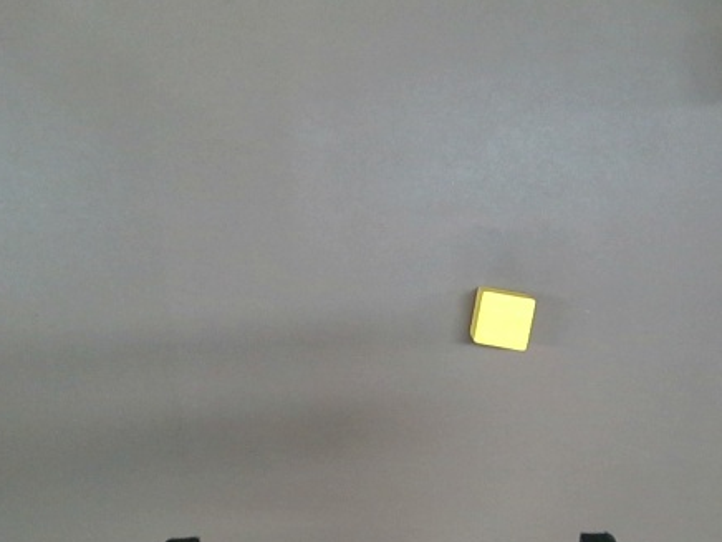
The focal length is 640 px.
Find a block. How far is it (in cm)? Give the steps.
Location: (504, 319)
Edge pixels: (470, 314), (532, 324)
Apparent size = sqrt((532 - 470)^2 + (324 - 314)^2) = 63 px
True size: about 5.9 cm
Distance = focal length * true size / apparent size = 640 * 5.9 / 63 = 59.9 cm
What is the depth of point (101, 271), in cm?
62.9
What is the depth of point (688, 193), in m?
0.628
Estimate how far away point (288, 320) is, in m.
0.640
